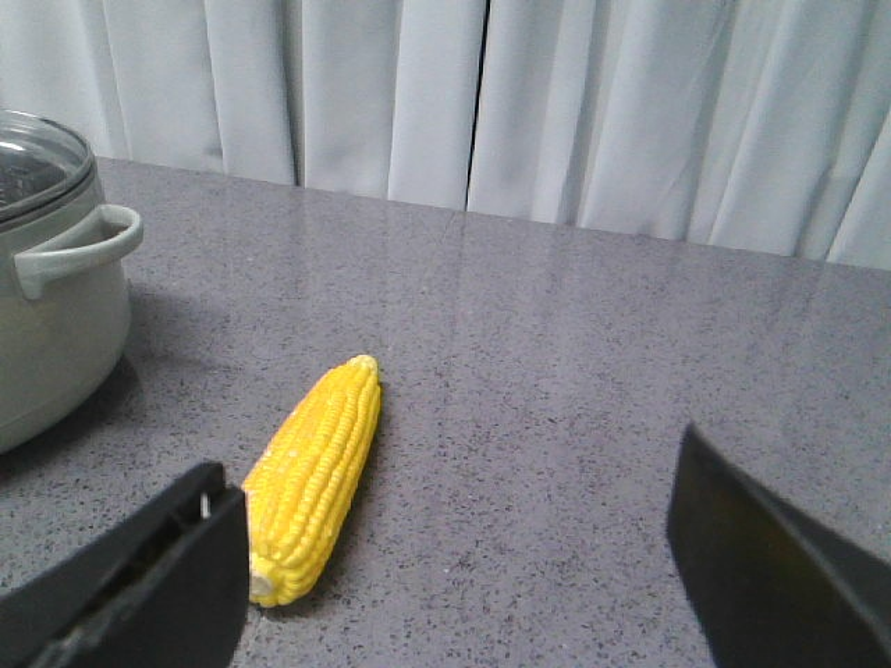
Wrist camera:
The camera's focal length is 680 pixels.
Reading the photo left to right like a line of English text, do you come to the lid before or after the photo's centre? Before.
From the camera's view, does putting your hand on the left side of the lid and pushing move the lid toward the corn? Yes.
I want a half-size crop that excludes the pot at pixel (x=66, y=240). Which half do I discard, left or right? Left.
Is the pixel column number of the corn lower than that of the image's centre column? Yes.
